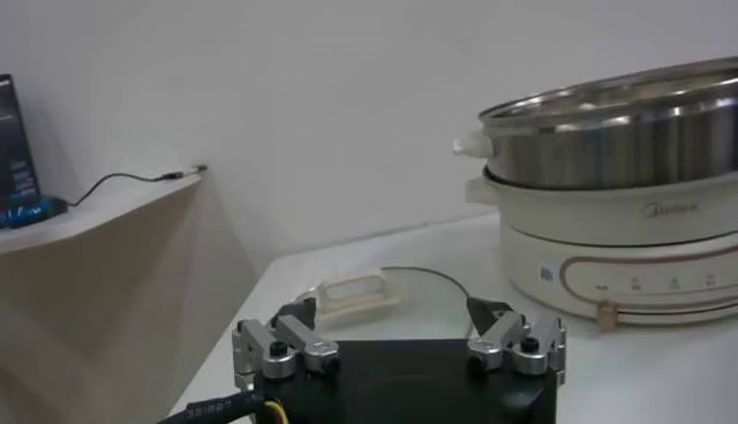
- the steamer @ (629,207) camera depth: 0.328 metres
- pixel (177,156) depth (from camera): 0.757 metres
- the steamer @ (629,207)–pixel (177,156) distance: 0.760 metres
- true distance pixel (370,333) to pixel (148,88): 0.634 metres
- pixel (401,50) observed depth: 0.682 metres
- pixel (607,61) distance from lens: 0.672 metres
